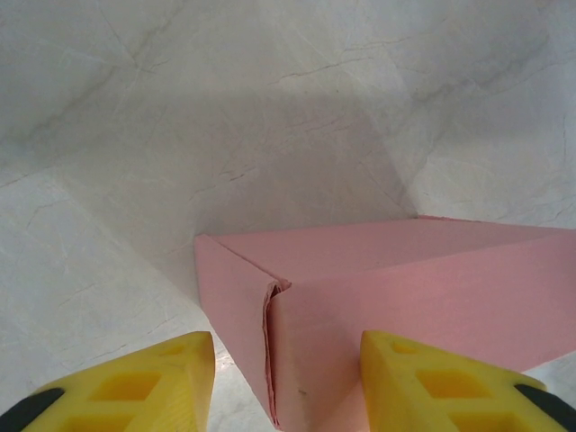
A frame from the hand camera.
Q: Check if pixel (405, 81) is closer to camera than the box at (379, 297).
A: no
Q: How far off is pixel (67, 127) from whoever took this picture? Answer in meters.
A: That's 0.16 m.
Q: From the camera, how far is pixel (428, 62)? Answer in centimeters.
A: It's about 24 cm away.
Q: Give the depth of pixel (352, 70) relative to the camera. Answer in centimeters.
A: About 21 cm from the camera.
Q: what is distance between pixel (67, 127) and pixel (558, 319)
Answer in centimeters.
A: About 22 cm apart.
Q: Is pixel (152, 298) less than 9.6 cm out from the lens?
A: no
